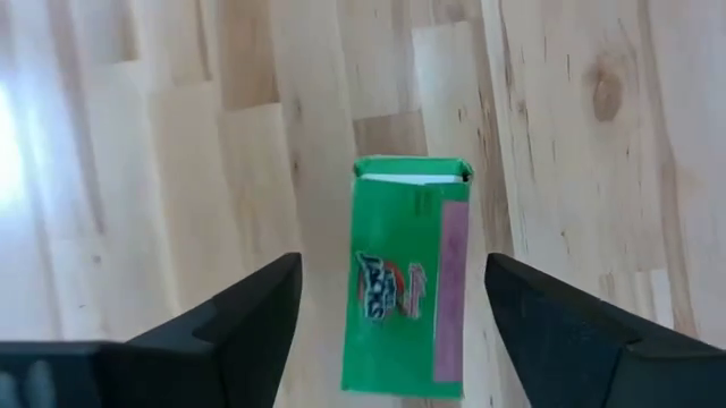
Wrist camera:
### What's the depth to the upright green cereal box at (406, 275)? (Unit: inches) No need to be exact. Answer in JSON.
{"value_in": 4}

